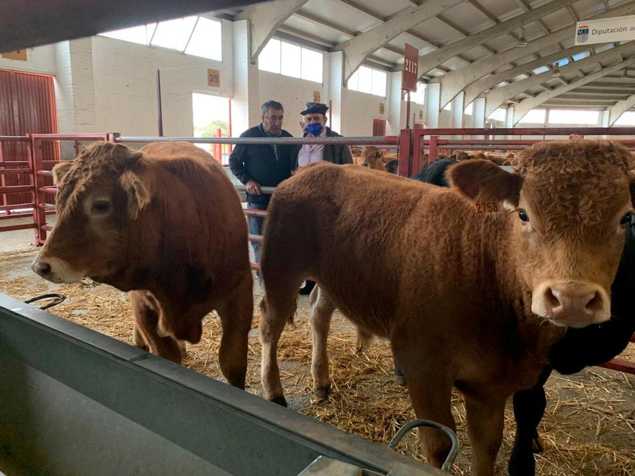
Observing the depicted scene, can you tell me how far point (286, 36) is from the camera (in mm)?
15789

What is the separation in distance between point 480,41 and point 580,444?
1983cm

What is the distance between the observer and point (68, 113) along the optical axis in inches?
420

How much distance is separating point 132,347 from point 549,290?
1215mm

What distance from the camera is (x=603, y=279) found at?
135 cm

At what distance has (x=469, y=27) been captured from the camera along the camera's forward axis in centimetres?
1909

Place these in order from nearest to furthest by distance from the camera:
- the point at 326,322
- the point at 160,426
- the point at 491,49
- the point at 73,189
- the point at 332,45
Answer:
the point at 160,426, the point at 73,189, the point at 326,322, the point at 332,45, the point at 491,49

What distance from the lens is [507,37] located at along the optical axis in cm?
2170

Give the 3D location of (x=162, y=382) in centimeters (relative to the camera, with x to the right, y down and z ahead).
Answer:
(-39, 36, 116)

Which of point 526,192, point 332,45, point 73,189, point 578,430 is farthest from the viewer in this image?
point 332,45

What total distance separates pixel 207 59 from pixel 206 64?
0.15m

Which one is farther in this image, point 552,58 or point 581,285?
point 552,58

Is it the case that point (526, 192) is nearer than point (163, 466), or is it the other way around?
point (163, 466)

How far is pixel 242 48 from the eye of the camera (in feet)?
45.1

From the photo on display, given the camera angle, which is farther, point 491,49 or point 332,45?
point 491,49

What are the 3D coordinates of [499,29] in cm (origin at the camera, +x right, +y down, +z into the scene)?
(739, -846, 1862)

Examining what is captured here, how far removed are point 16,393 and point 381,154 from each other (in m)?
7.63

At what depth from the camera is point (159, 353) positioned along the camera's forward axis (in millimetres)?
2430

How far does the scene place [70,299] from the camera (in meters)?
4.68

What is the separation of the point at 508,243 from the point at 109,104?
11.5 meters

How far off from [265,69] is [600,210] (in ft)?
49.4

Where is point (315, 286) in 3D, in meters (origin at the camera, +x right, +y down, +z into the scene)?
(-0.02, 0.36, 3.36)

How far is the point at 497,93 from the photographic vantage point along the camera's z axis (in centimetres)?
2986
